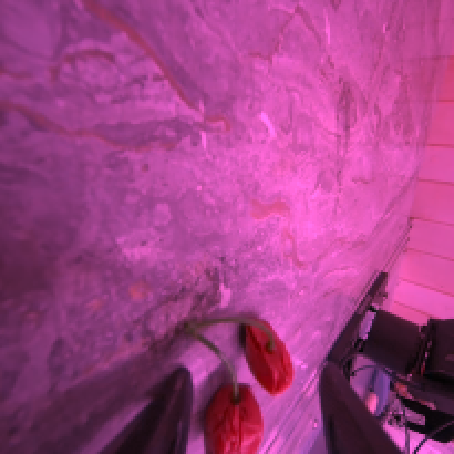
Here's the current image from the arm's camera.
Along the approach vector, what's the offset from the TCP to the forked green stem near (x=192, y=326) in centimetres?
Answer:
0.7
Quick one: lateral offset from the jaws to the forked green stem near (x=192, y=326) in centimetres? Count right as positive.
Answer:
-2.2
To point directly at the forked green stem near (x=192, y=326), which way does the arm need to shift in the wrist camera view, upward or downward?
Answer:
up
